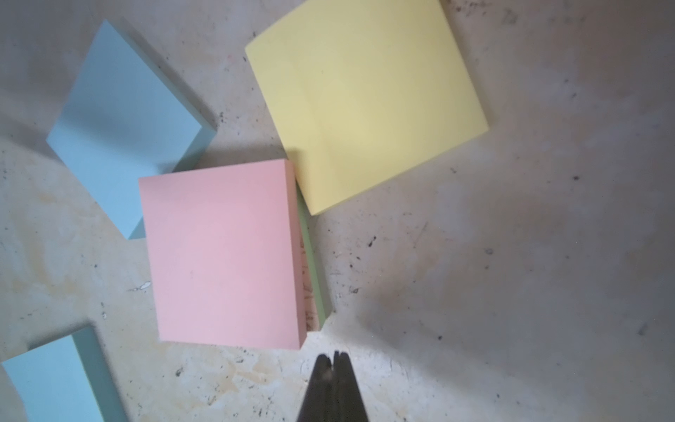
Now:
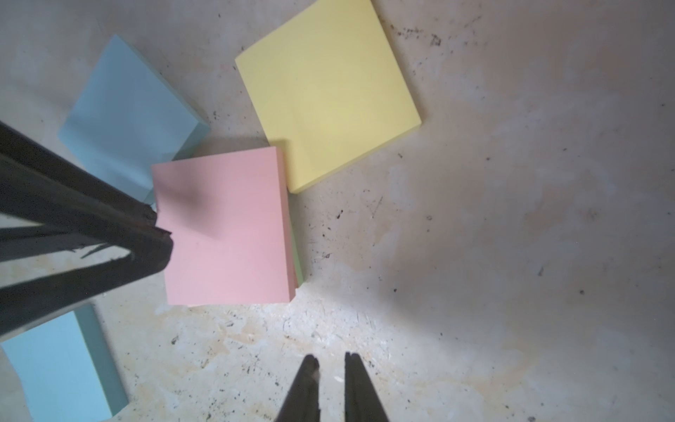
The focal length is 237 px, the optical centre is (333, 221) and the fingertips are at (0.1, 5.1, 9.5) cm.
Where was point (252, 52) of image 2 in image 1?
[265, 38]
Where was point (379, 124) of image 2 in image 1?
[430, 131]
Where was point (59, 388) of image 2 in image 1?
[59, 413]
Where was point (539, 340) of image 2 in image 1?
[635, 418]
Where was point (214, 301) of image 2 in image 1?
[211, 341]
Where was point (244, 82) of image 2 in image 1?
[256, 77]
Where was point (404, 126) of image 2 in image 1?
[464, 135]
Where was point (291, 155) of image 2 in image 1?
[307, 170]
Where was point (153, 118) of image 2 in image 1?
[150, 121]
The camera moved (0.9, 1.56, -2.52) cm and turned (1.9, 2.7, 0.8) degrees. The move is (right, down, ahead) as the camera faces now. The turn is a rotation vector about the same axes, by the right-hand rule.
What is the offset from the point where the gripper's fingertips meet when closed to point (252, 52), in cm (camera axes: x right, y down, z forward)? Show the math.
Match in image 1: (265, 38)
Lens distortion: small
Corrected for the turn = (265, 38) rotated by (-1.9, -2.7, -0.8) degrees = (252, 49)
Parallax in y = 49 - 52 = -3 px, too small to triangulate
Estimated depth ≈ 12.8 cm
Right of the camera ≈ -4.4 cm
Down from the camera ≈ -8.5 cm
Offset = (right, down, depth) - fingertips = (-4.4, -8.5, 12.8) - (0.1, 5.1, 9.5) = (-4.5, -13.6, 3.3) cm
Would the fingertips close on that exact spot? no
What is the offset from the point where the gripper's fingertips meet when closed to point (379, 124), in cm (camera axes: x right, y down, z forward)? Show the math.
Match in image 1: (430, 131)
Lens distortion: small
Corrected for the turn = (430, 131) rotated by (-1.9, -2.7, -0.8) degrees = (415, 140)
Parallax in x = 415 - 379 = 36 px
Pixels from centre = 415 - 333 = 82 px
Depth = (focal length * move right - pixels from centre * move ahead) / parallax = (237 * 0.9 - 82 * (-2.52)) / 36 = (213.3 - (-206.64)) / 36 = 419.94 / 36 = 11.7 cm
Right of the camera ≈ 2.3 cm
Down from the camera ≈ -4.5 cm
Offset = (right, down, depth) - fingertips = (2.3, -4.5, 11.7) - (0.1, 5.1, 9.5) = (2.2, -9.6, 2.2) cm
Would the fingertips close on that exact spot? no
